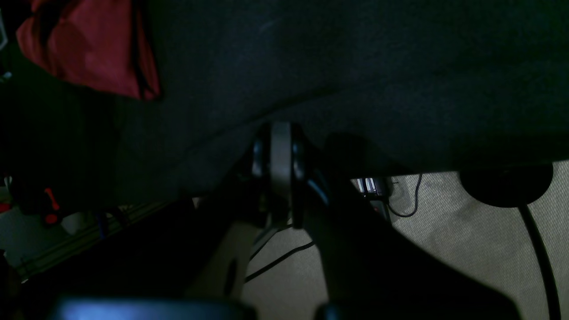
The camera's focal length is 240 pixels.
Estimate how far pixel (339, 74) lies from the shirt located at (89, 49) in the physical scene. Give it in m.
0.261
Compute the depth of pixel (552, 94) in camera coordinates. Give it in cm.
9.7
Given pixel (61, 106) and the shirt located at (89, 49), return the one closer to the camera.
shirt located at (89, 49)
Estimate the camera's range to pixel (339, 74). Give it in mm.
139
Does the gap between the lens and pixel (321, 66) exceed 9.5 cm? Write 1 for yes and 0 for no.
1
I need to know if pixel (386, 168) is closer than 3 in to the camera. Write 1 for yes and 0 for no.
0
